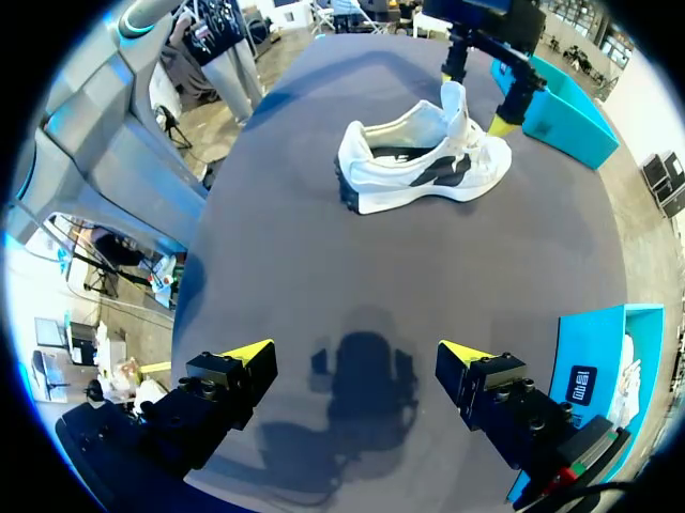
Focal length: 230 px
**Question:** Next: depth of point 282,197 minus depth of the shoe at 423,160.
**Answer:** Around 100 millimetres

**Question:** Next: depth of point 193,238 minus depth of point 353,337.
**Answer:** Around 56 millimetres

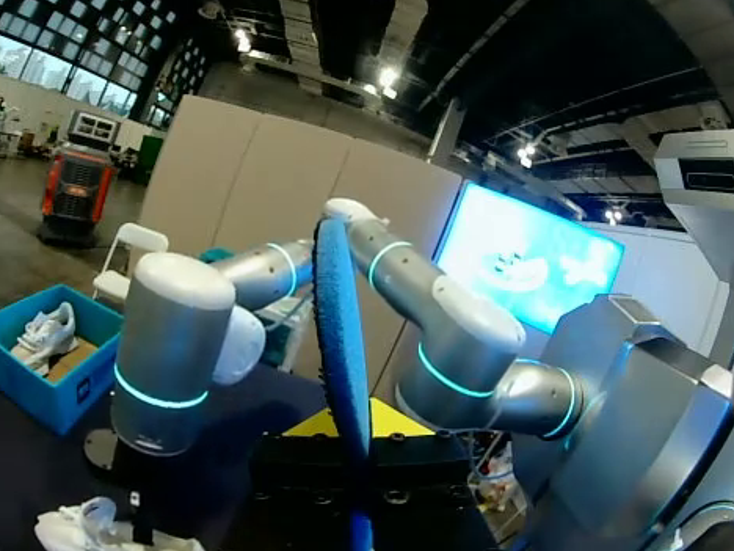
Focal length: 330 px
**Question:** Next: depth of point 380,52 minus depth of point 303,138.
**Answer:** Around 2879 millimetres

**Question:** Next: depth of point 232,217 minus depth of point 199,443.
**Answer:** Around 1732 millimetres

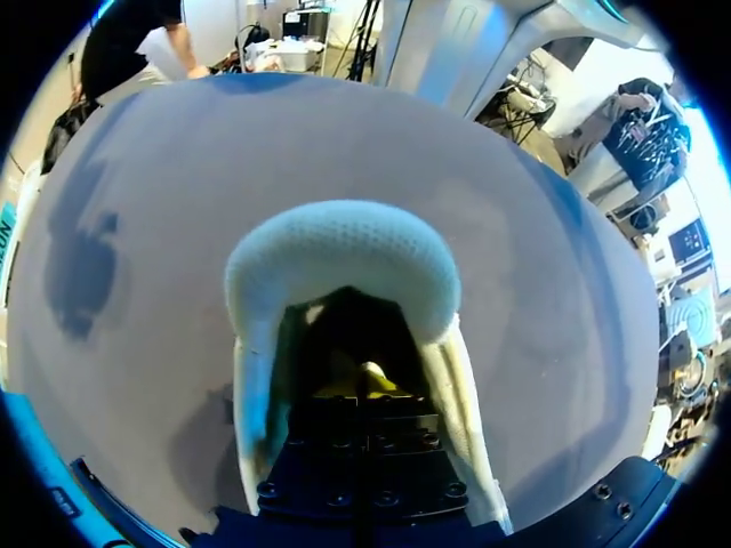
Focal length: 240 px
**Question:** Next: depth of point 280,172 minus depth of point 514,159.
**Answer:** Around -62 millimetres

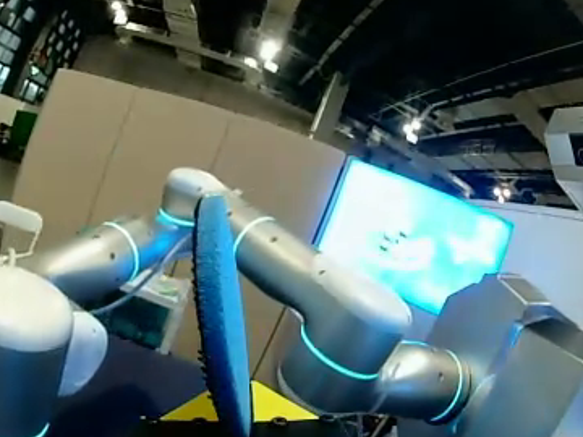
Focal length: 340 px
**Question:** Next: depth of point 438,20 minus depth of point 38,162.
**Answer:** Around 1845 millimetres

